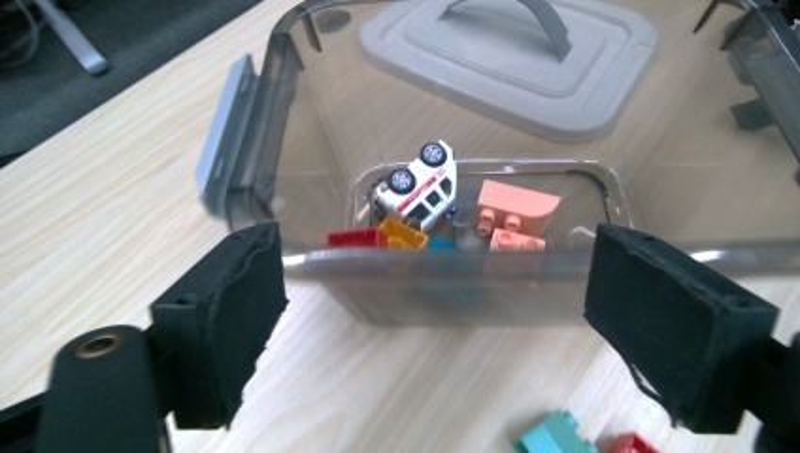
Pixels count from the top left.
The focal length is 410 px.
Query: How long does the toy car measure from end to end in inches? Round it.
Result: Approximately 2 in.
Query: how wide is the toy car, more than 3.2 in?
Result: no
